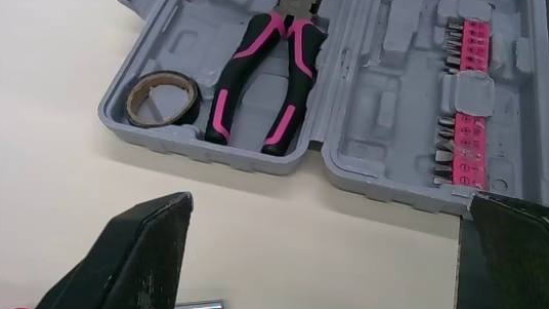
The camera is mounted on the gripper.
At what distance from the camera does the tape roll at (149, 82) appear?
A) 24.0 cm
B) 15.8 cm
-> A
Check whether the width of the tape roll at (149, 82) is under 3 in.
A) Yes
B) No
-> A
